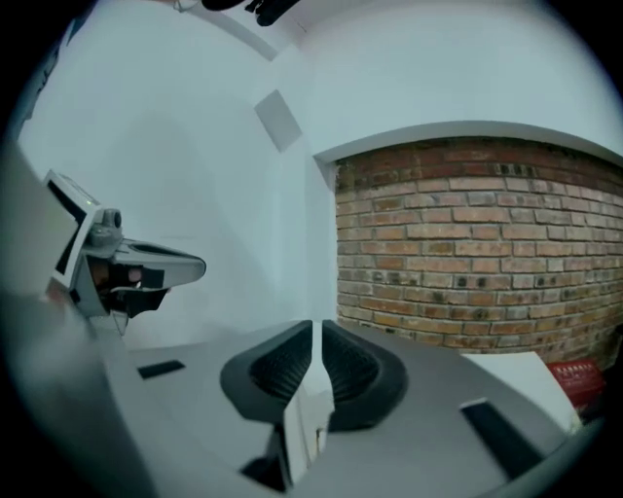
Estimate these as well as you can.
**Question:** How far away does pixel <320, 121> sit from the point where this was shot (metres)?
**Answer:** approximately 0.527 m

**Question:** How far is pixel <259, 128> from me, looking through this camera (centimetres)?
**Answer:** approximately 51.7 cm

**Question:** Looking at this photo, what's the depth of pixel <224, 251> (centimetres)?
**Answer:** approximately 43.4 cm

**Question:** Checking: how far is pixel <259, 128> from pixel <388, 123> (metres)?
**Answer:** approximately 0.522 m

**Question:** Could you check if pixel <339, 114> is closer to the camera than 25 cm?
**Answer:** no

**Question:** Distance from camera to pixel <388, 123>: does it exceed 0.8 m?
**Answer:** no

